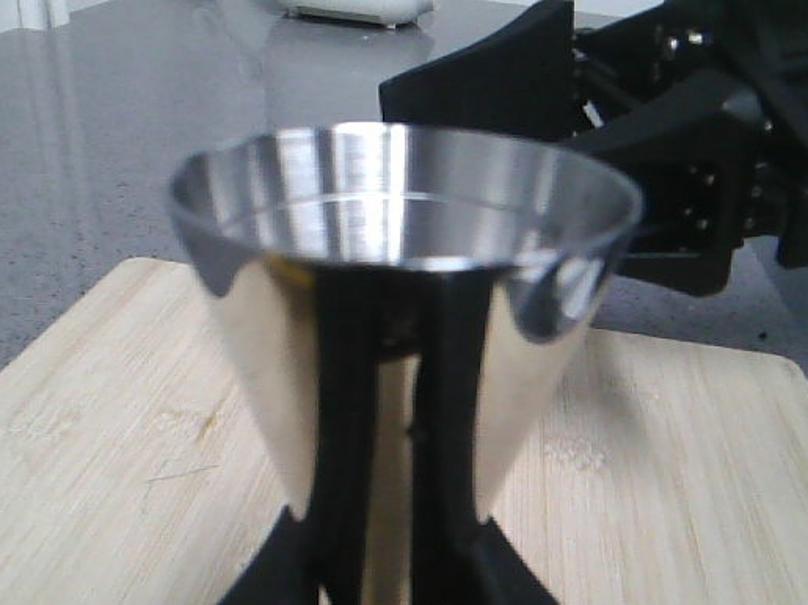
The jigger seen at (396, 312) is located six centimetres from the end effector's fingertips.
